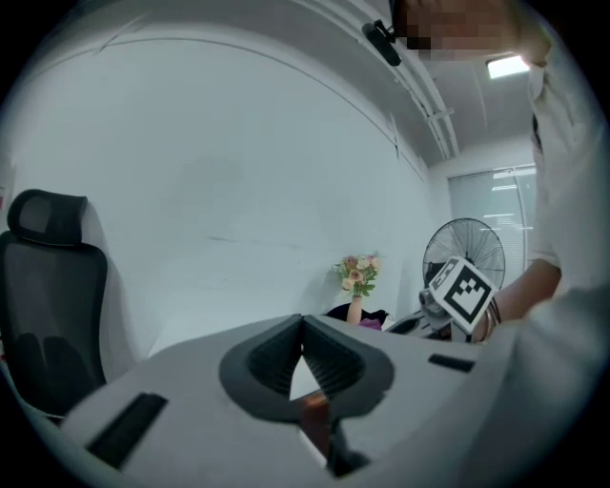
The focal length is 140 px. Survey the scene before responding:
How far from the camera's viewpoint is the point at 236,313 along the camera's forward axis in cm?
44.2

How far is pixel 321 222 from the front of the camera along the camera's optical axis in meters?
0.626

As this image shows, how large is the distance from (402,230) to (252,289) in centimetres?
122.9

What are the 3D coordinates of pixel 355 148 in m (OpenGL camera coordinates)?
(0.312, 0.597, -0.767)

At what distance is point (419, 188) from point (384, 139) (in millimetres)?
889

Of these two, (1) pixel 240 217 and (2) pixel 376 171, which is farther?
(2) pixel 376 171

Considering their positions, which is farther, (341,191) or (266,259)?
(341,191)

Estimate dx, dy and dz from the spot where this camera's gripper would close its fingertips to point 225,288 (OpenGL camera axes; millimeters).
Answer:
(-267, -91, -315)

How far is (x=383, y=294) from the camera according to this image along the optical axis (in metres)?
0.939

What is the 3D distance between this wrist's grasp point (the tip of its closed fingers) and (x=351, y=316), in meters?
0.542

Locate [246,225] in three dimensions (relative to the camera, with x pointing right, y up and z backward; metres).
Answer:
(-0.196, 0.064, -0.461)

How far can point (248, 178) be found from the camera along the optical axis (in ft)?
1.509

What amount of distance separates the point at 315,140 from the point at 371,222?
1.827ft

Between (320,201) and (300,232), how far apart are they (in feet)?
0.571

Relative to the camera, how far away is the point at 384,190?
930 millimetres

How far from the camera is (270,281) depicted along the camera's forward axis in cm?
50.6

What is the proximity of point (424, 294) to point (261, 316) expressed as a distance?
0.502 metres

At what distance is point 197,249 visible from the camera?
0.383m

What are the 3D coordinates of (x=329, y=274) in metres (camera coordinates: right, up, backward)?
(0.114, -0.138, -0.653)

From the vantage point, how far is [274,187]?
0.511m

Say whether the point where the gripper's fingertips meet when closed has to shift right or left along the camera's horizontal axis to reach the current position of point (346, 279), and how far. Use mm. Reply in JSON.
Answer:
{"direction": "right", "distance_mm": 132}

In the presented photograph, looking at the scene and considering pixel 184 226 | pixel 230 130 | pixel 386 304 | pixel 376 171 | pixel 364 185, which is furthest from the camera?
pixel 386 304

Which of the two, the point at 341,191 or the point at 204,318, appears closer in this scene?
the point at 204,318

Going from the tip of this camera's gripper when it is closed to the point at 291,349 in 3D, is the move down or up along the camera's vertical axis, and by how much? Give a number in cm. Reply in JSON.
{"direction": "down", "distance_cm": 2.0}

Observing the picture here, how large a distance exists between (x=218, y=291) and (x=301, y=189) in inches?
19.30

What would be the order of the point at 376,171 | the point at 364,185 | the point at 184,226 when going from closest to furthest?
the point at 184,226
the point at 364,185
the point at 376,171

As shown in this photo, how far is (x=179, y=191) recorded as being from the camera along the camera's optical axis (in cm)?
34.6
